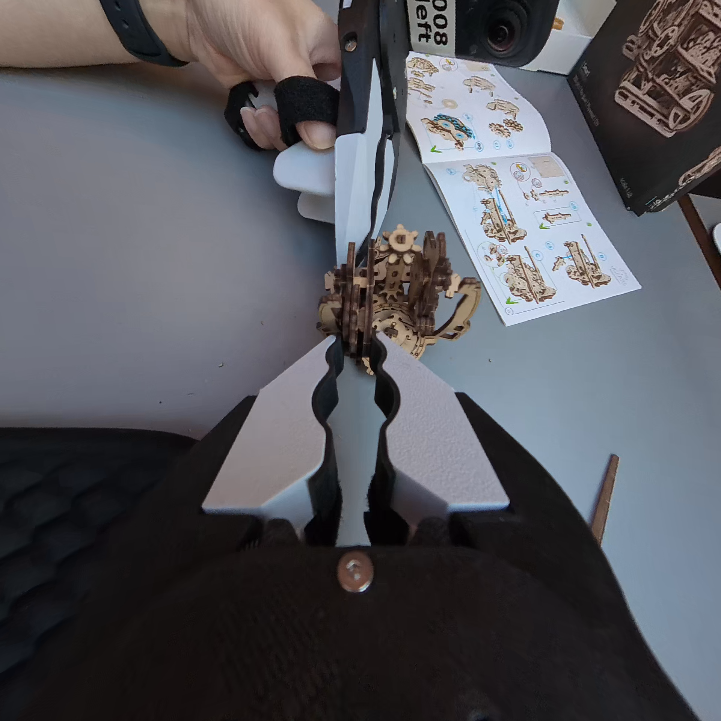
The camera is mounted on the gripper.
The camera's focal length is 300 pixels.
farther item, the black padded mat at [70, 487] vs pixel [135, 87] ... pixel [135, 87]
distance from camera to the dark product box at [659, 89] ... 25.4 cm
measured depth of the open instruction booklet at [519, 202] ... 25.5 cm
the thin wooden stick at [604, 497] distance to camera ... 18.1 cm
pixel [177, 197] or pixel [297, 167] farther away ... pixel [177, 197]
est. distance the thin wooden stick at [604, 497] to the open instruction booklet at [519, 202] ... 22.8 cm
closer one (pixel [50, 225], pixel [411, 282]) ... pixel [411, 282]
